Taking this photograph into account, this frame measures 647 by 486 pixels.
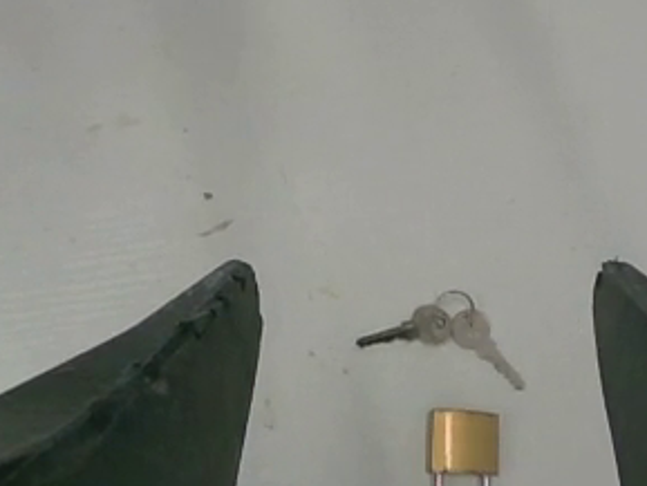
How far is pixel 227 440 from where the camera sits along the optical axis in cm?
13.1

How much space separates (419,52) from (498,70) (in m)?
0.044

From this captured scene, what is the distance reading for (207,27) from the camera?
1.442 ft

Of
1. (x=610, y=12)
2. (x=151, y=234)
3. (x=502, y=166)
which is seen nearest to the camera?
(x=151, y=234)

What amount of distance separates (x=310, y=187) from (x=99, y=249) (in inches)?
3.83

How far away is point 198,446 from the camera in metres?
0.115

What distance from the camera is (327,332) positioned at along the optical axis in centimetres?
39.0

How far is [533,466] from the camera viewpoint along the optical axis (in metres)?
0.381

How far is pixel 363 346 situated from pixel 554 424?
0.093 m

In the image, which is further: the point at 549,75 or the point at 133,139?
the point at 549,75

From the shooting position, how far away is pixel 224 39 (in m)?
0.439

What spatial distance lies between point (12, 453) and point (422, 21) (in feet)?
1.373

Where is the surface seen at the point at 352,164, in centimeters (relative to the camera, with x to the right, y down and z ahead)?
(1.5, -3.8, 42.4)

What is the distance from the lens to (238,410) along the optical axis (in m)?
0.137

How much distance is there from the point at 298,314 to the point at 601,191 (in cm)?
17.2

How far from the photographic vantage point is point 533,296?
1.351 feet

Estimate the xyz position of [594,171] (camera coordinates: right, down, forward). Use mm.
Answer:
(143, -38, 445)

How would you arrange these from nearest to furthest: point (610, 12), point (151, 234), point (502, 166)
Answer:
point (151, 234)
point (502, 166)
point (610, 12)

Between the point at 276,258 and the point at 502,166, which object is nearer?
the point at 276,258

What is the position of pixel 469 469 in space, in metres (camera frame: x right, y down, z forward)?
(0.061, 0.094, 0.365)

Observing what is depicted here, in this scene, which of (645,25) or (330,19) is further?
(645,25)

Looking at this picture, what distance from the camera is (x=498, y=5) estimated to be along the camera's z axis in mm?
477

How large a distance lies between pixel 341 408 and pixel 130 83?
18.1cm
